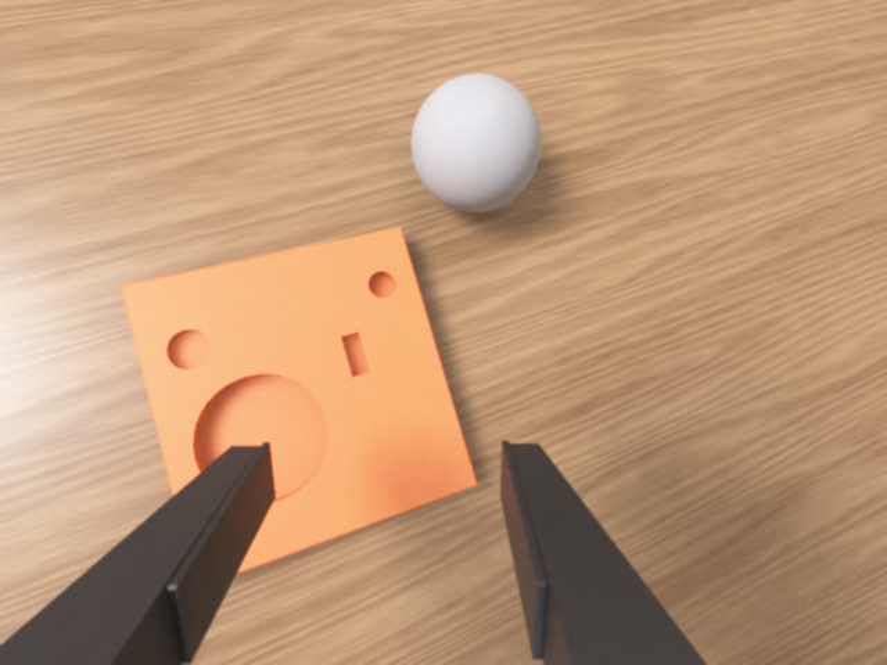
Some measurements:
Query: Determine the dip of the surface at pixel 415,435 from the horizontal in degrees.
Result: 0 degrees
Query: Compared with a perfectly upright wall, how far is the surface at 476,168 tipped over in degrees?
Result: 41 degrees
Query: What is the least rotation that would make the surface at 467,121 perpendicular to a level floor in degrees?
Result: 65 degrees
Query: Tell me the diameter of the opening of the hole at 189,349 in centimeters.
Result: 1 cm
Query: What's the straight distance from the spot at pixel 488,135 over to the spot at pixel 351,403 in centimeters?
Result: 8 cm
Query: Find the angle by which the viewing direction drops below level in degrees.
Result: 74 degrees
